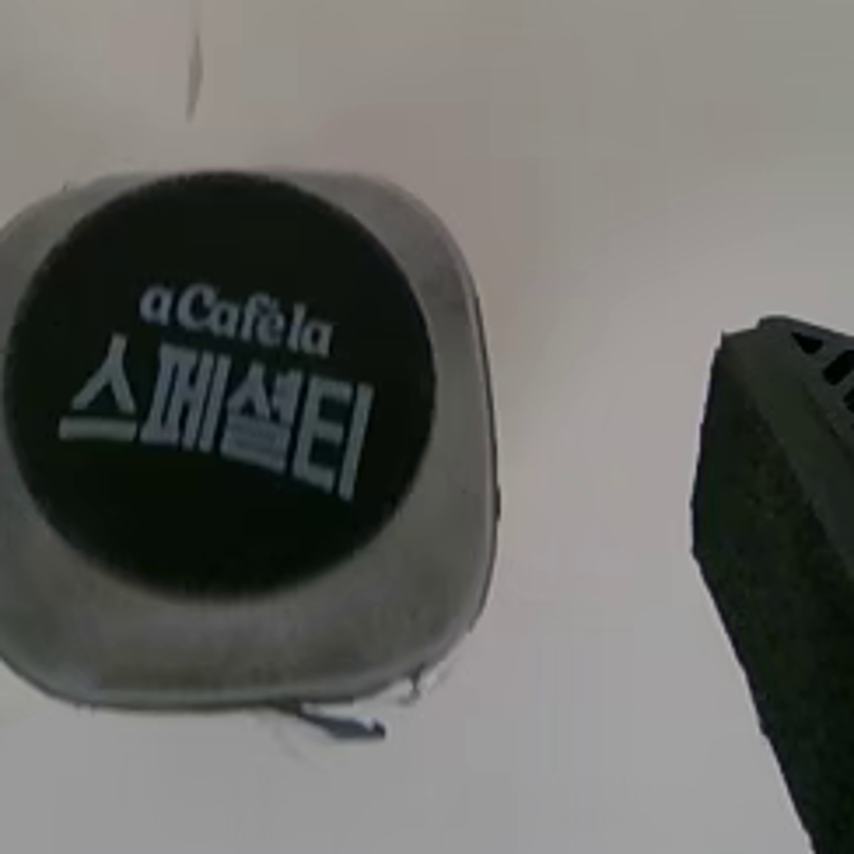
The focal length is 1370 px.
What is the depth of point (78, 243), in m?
0.123
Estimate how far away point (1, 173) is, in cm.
29.4
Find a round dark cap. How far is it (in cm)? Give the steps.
Location: (222, 372)
Opposite edges: (5, 386), (435, 386)
Apparent size = 435 − 5 = 430 px
True size ≈ 3.8 cm
Distance from the camera = focal length × true size / apparent size = 1370 × 3.8 / 430 = 12.1 cm
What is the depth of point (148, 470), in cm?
11.8
